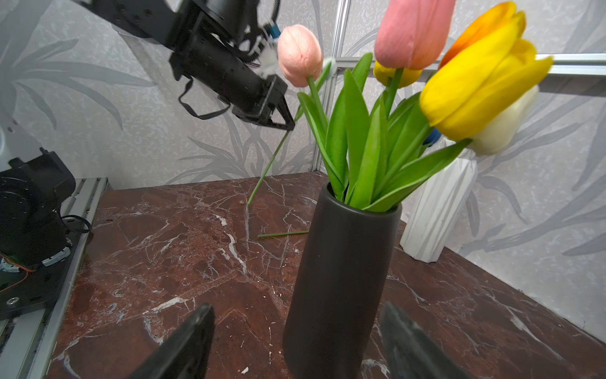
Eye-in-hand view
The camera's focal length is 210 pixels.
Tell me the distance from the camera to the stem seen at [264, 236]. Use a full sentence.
Along the camera's viewing axis, the stem seen at [264, 236] is 18.3 inches out.
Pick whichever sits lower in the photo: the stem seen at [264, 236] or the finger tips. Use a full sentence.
In the photo, the finger tips appear lower than the stem seen at [264, 236].
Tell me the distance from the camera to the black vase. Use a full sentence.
Along the camera's viewing axis, the black vase is 6.8 inches out.
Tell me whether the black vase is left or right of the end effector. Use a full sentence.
Compared with the jaws, the black vase is off to the right.
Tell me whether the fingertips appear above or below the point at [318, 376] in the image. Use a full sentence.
In the image, the fingertips are above the point at [318, 376].
